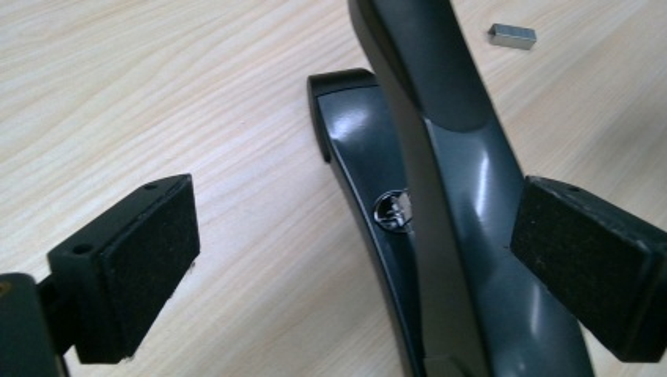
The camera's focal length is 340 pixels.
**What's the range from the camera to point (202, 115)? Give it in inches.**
It's roughly 8 inches from the lens.

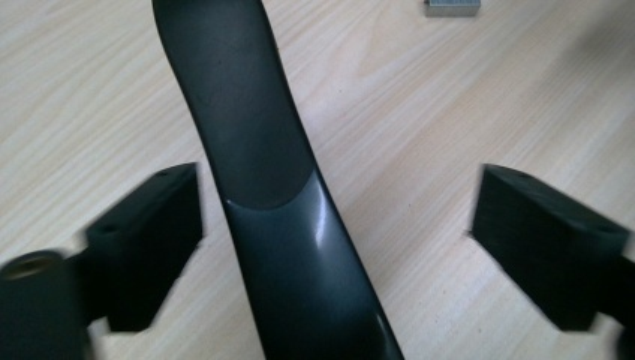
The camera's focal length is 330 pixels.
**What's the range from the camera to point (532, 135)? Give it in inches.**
It's roughly 8 inches from the lens.

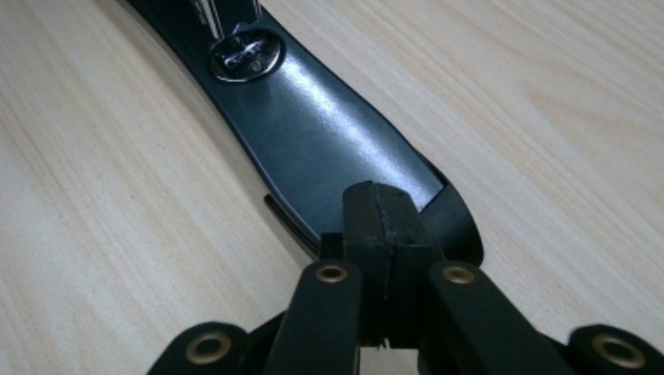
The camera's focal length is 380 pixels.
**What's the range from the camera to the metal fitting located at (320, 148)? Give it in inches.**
It's roughly 5 inches from the lens.

